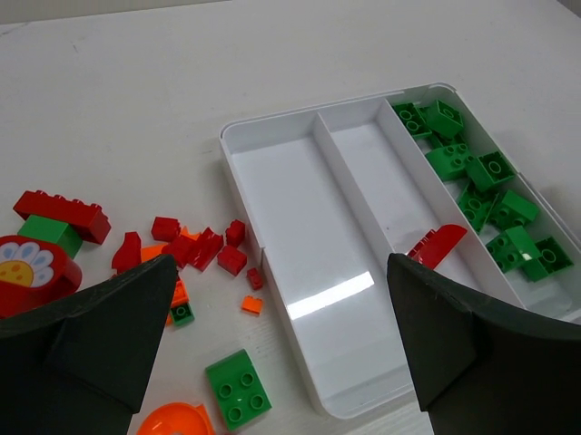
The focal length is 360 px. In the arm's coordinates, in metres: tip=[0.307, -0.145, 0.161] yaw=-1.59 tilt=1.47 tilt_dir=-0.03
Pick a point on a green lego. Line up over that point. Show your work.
Green lego: pixel (234, 382)
Spot straight below the gripper: (264, 350)
Error right in the image ≈ -0.020 m
Error up in the image ≈ -0.027 m
Image right, in the arm's axes = (cos(yaw), sin(yaw)) = (cos(-1.59), sin(-1.59)) = (-0.019, -1.000)
Image up, in the arm's axes = (-sin(yaw), cos(yaw)) = (1.000, -0.019)
Move = error right × image right + error up × image up = -0.020 × (-0.019, -1.000) + (-0.027) × (1.000, -0.019) = (-0.027, 0.021) m
Goal = tip + move = (0.307, -0.145) + (-0.027, 0.021) = (0.280, -0.124) m
Length of the move = √((-0.027)² + 0.021²) = 0.034 m
Lined up to begin with (within 0.02 m)? 0.034 ≥ 0.02, so no
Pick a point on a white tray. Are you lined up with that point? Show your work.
White tray: pixel (338, 190)
Spot straight below the gripper: (264, 350)
Error right in the image ≈ 0.066 m
Error up in the image ≈ 0.153 m
Image right, in the arm's axes = (cos(yaw), sin(yaw)) = (cos(-1.59), sin(-1.59)) = (-0.019, -1.000)
Image up, in the arm's axes = (-sin(yaw), cos(yaw)) = (1.000, -0.019)
Move = error right × image right + error up × image up = 0.066 × (-0.019, -1.000) + 0.153 × (1.000, -0.019) = (0.152, -0.069) m
Goal = tip + move = (0.307, -0.145) + (0.152, -0.069) = (0.459, -0.214) m
Length of the move = √(0.152² + (-0.069)²) = 0.167 m
Lined up (within 0.02 m)? 0.167 ≥ 0.02, so no
